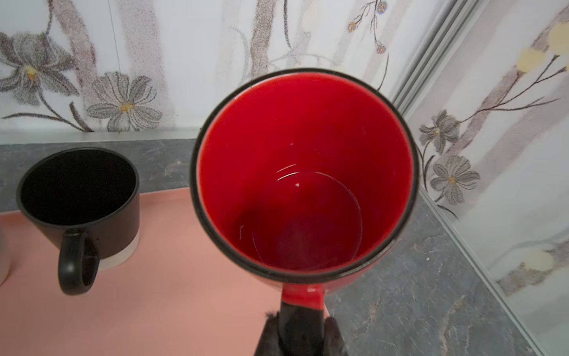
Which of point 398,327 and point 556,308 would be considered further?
point 556,308

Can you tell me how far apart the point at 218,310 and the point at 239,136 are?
0.842 feet

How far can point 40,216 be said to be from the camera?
250mm

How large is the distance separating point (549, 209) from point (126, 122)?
0.74 meters

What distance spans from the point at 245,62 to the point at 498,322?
1.919 ft

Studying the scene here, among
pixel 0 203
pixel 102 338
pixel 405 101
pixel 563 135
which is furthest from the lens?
pixel 405 101

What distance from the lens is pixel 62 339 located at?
0.865ft

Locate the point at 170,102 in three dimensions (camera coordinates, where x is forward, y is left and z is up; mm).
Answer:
(468, 193, 121)

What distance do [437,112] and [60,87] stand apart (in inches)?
27.61

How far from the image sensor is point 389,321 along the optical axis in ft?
1.18

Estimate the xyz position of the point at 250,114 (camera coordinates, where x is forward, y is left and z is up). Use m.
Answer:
(0.119, 0.015, 0.027)

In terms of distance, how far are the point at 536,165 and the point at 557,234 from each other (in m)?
0.12

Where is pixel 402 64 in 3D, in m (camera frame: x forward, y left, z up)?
(0.602, -0.278, 0.249)

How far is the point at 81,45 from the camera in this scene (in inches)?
14.67

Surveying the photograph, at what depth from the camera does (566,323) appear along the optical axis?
0.42 m

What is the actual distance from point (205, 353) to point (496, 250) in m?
0.56

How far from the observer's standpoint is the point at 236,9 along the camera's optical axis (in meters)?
0.41

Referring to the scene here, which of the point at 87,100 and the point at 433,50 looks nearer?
the point at 87,100

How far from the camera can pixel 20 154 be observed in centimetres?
37.4

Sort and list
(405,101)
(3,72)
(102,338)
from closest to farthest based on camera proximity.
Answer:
(102,338), (3,72), (405,101)

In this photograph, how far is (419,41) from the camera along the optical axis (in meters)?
0.57

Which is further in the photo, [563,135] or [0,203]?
[563,135]

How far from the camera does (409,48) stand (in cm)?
57.6
